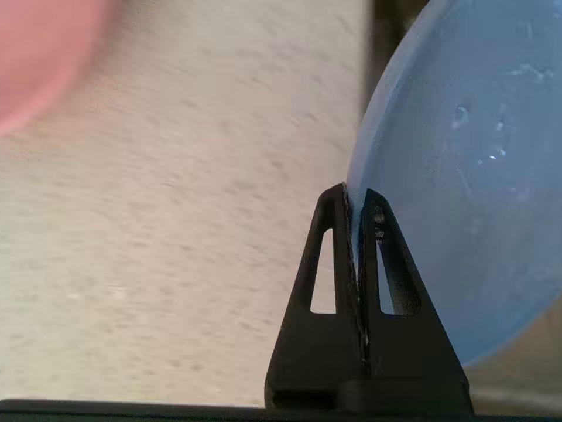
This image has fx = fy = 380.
For this image, determine the depth of the spot at pixel x=225, y=67. (Unit: cm) A rough figure will do. Format: JSON
Answer:
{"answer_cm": 20}
For this image, determine the depth of the spot at pixel x=282, y=146. (Unit: cm) A rough figure will do. Format: JSON
Answer:
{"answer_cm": 20}
For this image, determine the depth of the spot at pixel x=81, y=262. (Unit: cm) A rough figure will do. Format: JSON
Answer:
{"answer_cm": 24}
